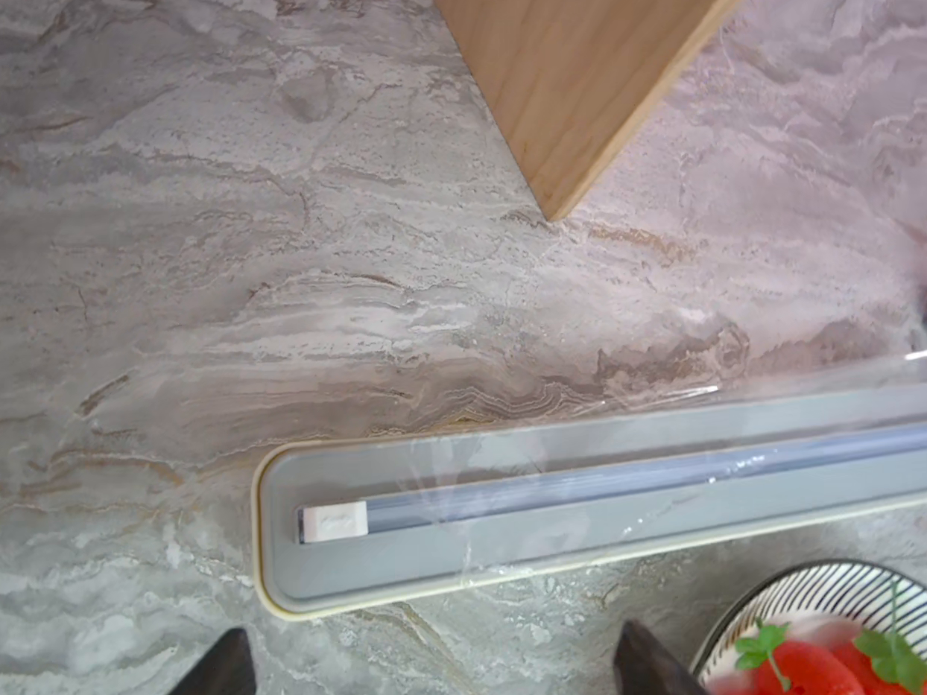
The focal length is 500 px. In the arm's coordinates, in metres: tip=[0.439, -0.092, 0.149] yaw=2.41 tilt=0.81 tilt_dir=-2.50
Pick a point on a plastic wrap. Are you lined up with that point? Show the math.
Plastic wrap: pixel (385, 518)
Spot straight below the gripper: (392, 603)
Error right in the image ≈ -0.003 m
Error up in the image ≈ 0.024 m
Image right, in the arm's axes = (cos(yaw), sin(yaw)) = (cos(2.41), sin(2.41)) = (-0.744, 0.668)
Image up, in the arm's axes = (-sin(yaw), cos(yaw)) = (-0.668, -0.744)
Move = error right × image right + error up × image up = -0.003 × (-0.744, 0.668) + 0.024 × (-0.668, -0.744) = (-0.014, -0.020) m
New position = tip + move = (0.439, -0.092) + (-0.014, -0.020) = (0.425, -0.112) m
Distance to move = √((-0.014)² + (-0.020)²) = 0.024 m
Lined up (within 0.02 m)? 0.024 ≥ 0.02, so no
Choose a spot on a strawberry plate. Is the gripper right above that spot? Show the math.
Strawberry plate: pixel (832, 600)
Spot straight below the gripper: (392, 603)
Error right in the image ≈ 0.218 m
Error up in the image ≈ -0.007 m
Image right, in the arm's axes = (cos(yaw), sin(yaw)) = (cos(2.41), sin(2.41)) = (-0.744, 0.668)
Image up, in the arm's axes = (-sin(yaw), cos(yaw)) = (-0.668, -0.744)
Move = error right × image right + error up × image up = 0.218 × (-0.744, 0.668) + (-0.007) × (-0.668, -0.744) = (-0.158, 0.151) m
New position = tip + move = (0.439, -0.092) + (-0.158, 0.151) = (0.281, 0.059) m
Distance to move = √((-0.158)² + 0.151²) = 0.219 m
Lined up (within 0.02 m)? 0.219 ≥ 0.02, so no
